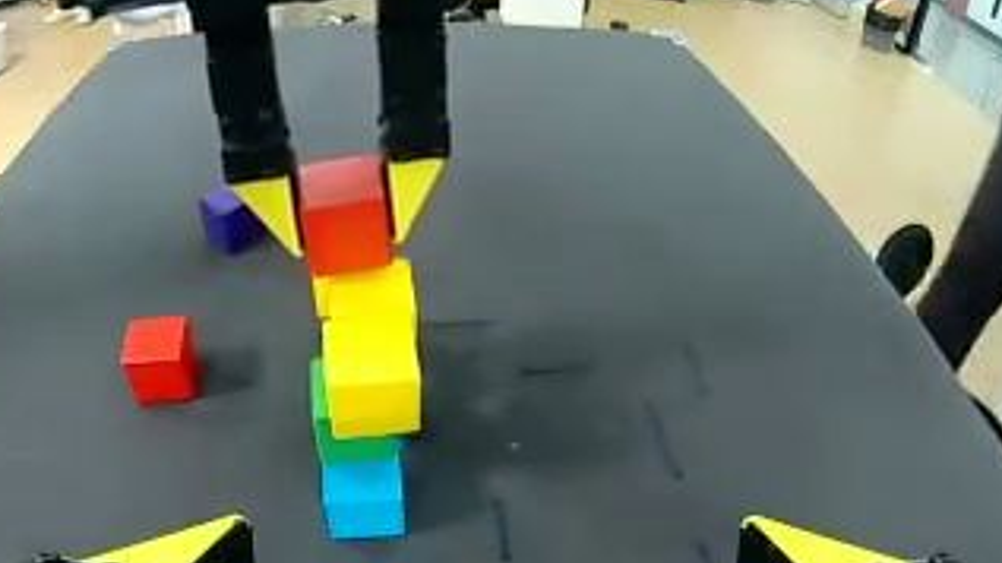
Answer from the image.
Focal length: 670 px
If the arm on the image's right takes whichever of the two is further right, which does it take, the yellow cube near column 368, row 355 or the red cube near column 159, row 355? The yellow cube.
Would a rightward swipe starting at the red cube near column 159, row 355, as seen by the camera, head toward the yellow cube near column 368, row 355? Yes.
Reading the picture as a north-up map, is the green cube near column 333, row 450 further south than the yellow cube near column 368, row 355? Yes.
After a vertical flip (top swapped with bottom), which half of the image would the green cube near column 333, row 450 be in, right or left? Left.
